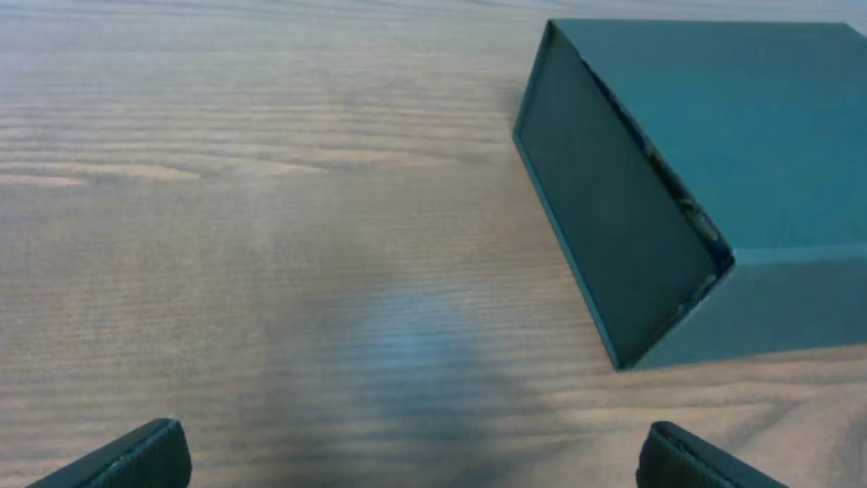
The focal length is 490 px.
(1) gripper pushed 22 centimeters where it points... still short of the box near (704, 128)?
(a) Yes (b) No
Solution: (b)
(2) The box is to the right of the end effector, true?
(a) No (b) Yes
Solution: (b)
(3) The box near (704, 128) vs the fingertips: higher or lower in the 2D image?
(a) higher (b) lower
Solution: (a)
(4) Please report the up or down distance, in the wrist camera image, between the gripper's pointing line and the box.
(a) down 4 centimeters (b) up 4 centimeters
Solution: (b)
